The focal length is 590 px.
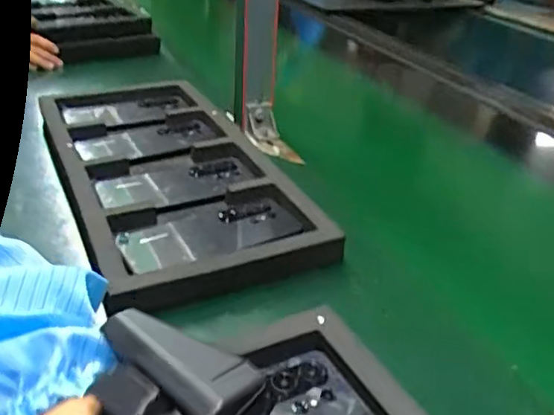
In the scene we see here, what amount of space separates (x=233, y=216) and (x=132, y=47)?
2.113 ft

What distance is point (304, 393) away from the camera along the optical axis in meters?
0.36

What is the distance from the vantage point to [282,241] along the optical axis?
1.790 feet

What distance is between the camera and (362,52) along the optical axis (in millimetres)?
1308

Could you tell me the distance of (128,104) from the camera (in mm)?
828

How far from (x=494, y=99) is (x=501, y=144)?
0.279 ft

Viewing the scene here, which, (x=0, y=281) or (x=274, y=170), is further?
(x=274, y=170)

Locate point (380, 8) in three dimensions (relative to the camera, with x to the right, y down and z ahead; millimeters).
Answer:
(274, -530, 1573)

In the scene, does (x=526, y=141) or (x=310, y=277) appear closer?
(x=310, y=277)

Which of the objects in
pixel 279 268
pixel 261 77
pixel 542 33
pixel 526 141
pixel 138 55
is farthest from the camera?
pixel 542 33

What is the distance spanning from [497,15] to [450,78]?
78.3cm

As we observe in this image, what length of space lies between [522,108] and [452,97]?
12.1 cm

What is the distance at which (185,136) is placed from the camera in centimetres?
74.6

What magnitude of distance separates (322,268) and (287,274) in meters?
0.03

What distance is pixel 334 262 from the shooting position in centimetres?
55.0

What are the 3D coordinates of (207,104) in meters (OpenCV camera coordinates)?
(-0.096, -0.142, 0.812)

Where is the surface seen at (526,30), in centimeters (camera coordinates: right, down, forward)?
(68.5, -48.8, 162.6)

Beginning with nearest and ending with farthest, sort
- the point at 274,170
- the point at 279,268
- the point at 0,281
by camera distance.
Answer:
the point at 0,281 → the point at 279,268 → the point at 274,170

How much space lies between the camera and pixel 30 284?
25.4 cm

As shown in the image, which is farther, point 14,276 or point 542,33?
point 542,33

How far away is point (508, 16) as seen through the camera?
1.62 meters

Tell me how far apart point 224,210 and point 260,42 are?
30.3cm

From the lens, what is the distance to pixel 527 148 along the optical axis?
40.28 inches
